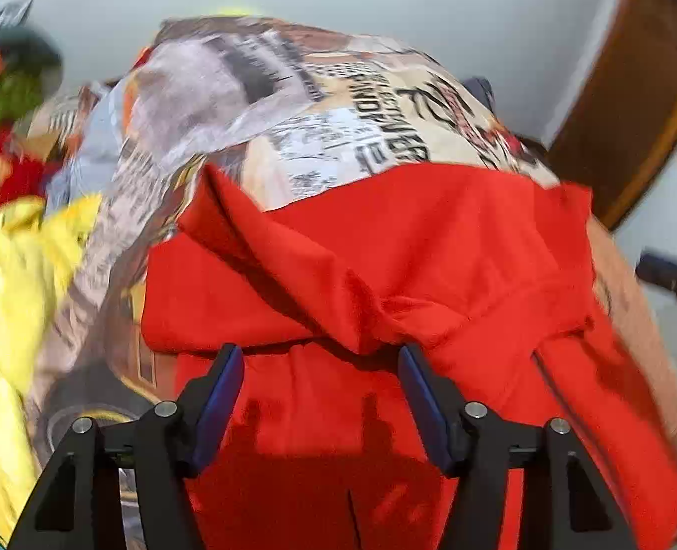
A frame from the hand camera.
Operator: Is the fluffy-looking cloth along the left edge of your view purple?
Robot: No, it is yellow.
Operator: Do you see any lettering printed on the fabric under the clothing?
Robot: Yes, dark printed lettering.
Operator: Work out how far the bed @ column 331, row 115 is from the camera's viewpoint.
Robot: About 419 millimetres.
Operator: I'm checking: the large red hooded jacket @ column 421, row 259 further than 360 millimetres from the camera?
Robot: No.
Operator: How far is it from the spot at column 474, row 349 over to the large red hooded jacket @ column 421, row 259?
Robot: About 79 millimetres.
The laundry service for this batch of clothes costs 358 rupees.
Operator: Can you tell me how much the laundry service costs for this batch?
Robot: 358 rupees
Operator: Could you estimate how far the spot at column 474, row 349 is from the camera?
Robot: About 154 millimetres.
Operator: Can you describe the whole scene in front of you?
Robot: A bright red garment lies partly folded on a bed-like surface covered with a printed fabric of pictures and lettering. Yellow cloth and a pile of mixed colourful items are on the left, with a pale wall and a brown door-like panel behind. The two dark fingers of my gripper reach in from the bottom.
